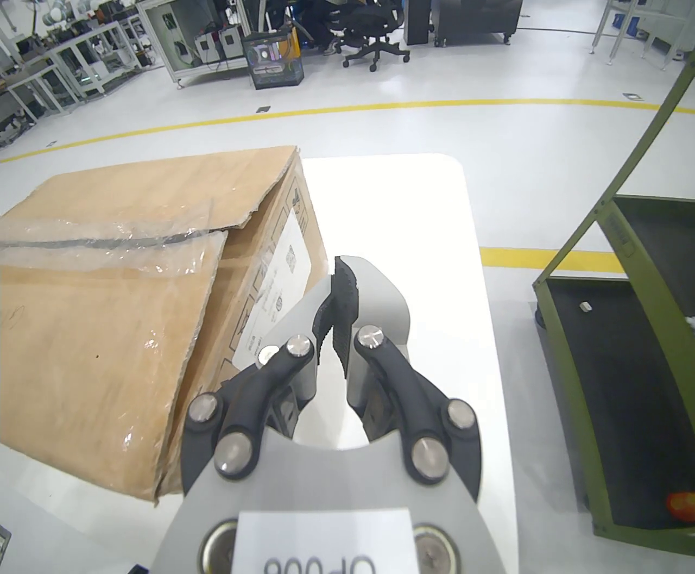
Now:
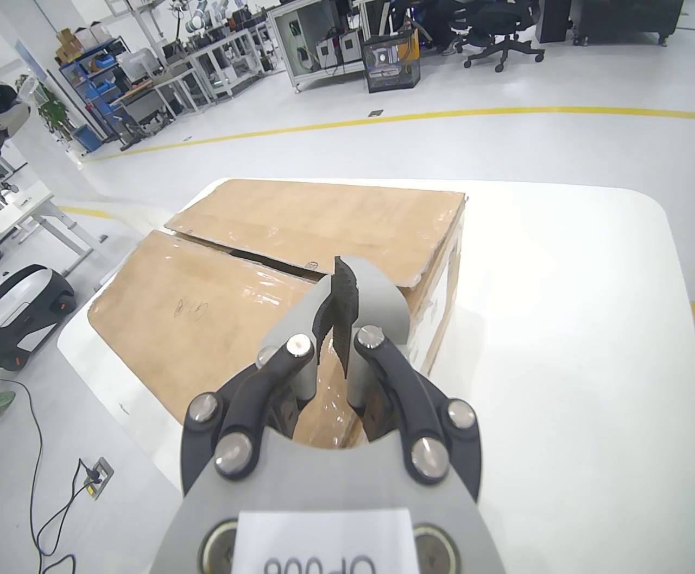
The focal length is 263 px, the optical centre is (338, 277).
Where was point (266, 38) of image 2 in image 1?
[142, 31]
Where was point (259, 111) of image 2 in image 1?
[135, 108]
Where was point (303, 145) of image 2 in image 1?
[188, 143]
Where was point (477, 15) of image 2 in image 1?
[350, 17]
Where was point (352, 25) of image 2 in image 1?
[231, 20]
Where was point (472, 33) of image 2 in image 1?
[347, 34]
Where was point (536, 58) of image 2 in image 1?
[404, 59]
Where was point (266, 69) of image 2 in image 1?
[143, 64]
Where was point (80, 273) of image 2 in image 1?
out of view
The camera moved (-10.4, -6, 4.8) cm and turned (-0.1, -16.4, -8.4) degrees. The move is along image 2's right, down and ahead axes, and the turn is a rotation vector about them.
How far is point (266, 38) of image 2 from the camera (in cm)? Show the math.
Match in image 1: (142, 31)
Lens distortion: too large to triangulate
Depth ≈ 414.4 cm
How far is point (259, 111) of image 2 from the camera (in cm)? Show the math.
Match in image 1: (135, 108)
Lens distortion: too large to triangulate
Depth ≈ 311.6 cm
